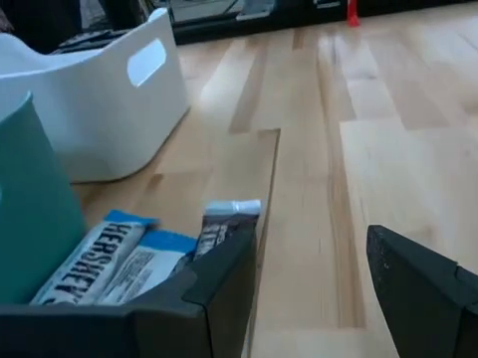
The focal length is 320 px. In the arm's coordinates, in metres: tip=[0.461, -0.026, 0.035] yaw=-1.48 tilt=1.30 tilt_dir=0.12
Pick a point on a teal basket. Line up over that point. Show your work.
Teal basket: at (27, 234)
Where the gripper would land: (321, 302)
Gap right in the image ~ -0.123 m
Gap up in the image ~ 0.022 m
Image right, in the arm's axes = (cos(yaw), sin(yaw)) = (cos(-1.48), sin(-1.48)) = (0.091, -0.996)
Image up, in the arm's axes = (-sin(yaw), cos(yaw)) = (0.996, 0.091)
Move = gap right * image right + gap up * image up = -0.123 * (0.091, -0.996) + 0.022 * (0.996, 0.091) = (0.011, 0.125) m
New position = tip + move = (0.461, -0.026) + (0.011, 0.125) = (0.472, 0.099) m
Distance to move = sqrt(0.011**2 + 0.125**2) = 0.125 m
Lined up before moving (within 0.02 m)? 0.125 >= 0.02, so no
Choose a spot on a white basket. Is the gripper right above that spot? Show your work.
White basket: at (109, 90)
Where the gripper would land: (321, 302)
Gap right in the image ~ -0.112 m
Gap up in the image ~ 0.110 m
Image right, in the arm's axes = (cos(yaw), sin(yaw)) = (cos(-1.48), sin(-1.48)) = (0.091, -0.996)
Image up, in the arm's axes = (-sin(yaw), cos(yaw)) = (0.996, 0.091)
Move = gap right * image right + gap up * image up = -0.112 * (0.091, -0.996) + 0.110 * (0.996, 0.091) = (0.099, 0.122) m
New position = tip + move = (0.461, -0.026) + (0.099, 0.122) = (0.560, 0.096) m
Distance to move = sqrt(0.099**2 + 0.122**2) = 0.157 m
Lined up (within 0.02 m)? 0.157 >= 0.02, so no
